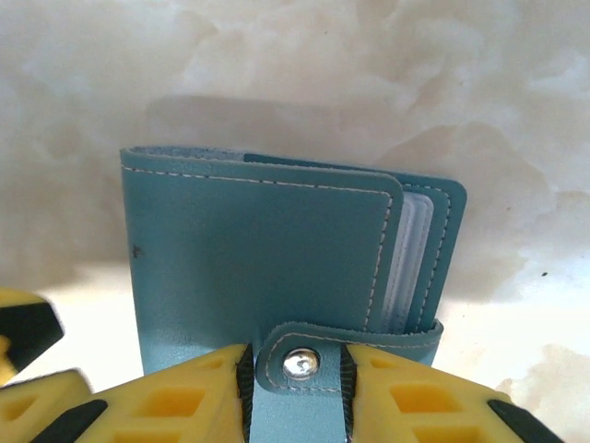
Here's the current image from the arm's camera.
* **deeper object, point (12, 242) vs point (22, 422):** Point (12, 242).
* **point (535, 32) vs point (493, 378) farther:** Point (493, 378).
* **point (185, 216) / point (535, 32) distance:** 3.5 in.
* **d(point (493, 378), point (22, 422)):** 5.0 in.
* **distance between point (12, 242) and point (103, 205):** 1.4 in.
